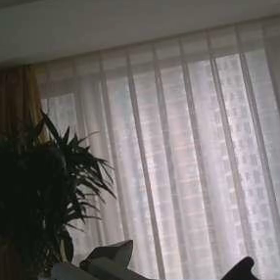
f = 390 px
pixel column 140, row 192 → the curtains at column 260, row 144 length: 0.8 meters
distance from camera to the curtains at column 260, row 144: 2.4 meters
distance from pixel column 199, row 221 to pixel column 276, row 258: 0.5 meters
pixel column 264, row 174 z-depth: 2.3 meters
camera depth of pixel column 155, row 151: 2.5 meters
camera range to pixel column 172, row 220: 2.4 meters
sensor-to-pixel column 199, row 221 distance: 2.4 meters
